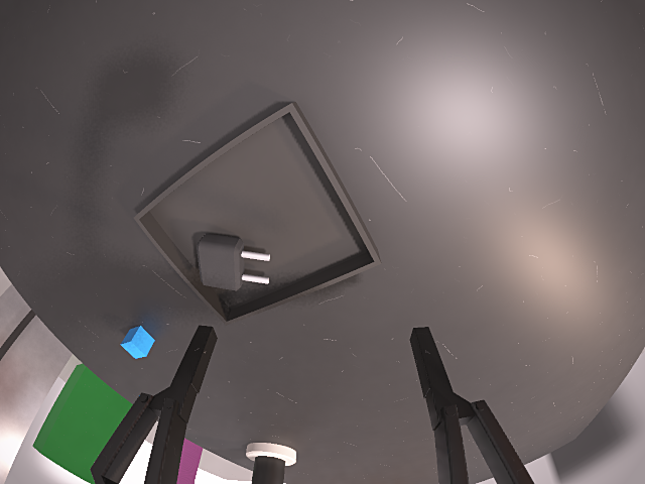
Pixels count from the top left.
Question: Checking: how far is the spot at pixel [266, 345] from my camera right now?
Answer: Roughly 24.1 cm from the viewpoint.

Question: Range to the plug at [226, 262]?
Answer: Depth: 17.1 cm.

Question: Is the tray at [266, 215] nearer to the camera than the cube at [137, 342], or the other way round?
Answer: It's the tray.

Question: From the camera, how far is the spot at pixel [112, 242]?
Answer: Close to 19.0 cm.

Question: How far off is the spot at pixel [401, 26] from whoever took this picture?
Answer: Approximately 11.6 cm.

